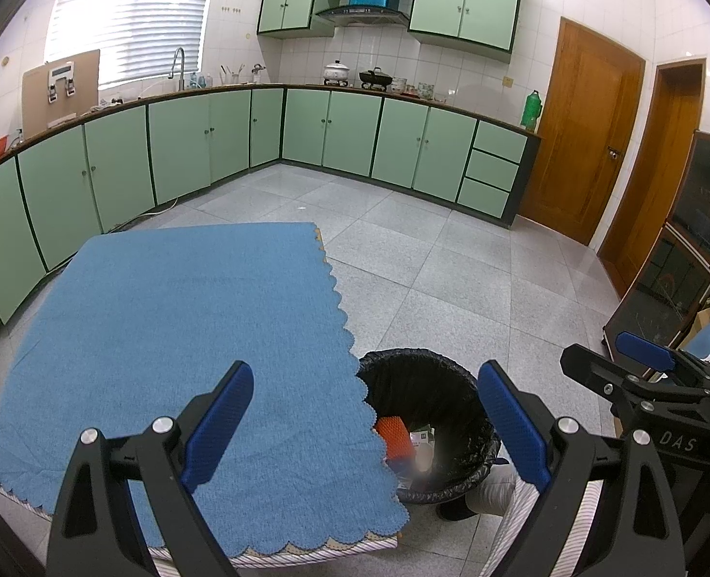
how far is the blue cloth at (180, 317) from the surface at (527, 214) in real life 2.83 meters
Checking: how far is the blue cloth at (180, 317) from my camera right now? 0.35 meters
Looking at this photo, is the surface at (417, 202) or the surface at (400, 376) farther from where the picture was taken? The surface at (417, 202)
Find the depth of the surface at (280, 186). 2.12 meters
Looking at this photo, what's the depth of the surface at (527, 214)? 2.38 meters
Quick one: depth of the surface at (264, 162)? 2.41 meters
Tell me how far into the scene the surface at (411, 161) sits, measured from the camera. 2.12 meters
Estimate, in the real 3D scene, the distance from the surface at (408, 74) to the surface at (417, 202). 1.28 meters
